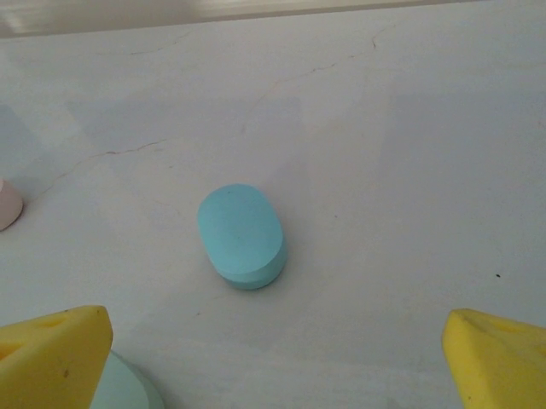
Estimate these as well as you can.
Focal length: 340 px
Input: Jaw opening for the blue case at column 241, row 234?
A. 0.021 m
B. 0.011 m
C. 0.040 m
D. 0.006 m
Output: C
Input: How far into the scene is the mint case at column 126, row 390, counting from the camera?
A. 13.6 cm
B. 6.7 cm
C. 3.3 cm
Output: A
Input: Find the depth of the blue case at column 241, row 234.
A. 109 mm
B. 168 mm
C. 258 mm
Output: B
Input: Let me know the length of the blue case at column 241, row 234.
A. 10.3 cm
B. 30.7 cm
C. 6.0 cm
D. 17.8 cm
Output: C
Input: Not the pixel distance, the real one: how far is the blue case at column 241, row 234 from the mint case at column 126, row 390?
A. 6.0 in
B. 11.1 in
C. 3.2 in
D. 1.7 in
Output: C
